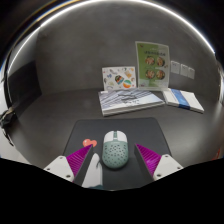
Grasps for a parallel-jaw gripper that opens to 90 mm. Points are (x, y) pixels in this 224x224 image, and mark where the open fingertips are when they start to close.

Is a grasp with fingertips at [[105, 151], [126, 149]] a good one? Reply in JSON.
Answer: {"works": false, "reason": "too_narrow"}

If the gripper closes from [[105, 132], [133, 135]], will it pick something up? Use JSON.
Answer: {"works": false, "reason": "slips"}

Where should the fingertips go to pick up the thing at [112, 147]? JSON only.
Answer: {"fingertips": [[99, 149], [131, 149]]}

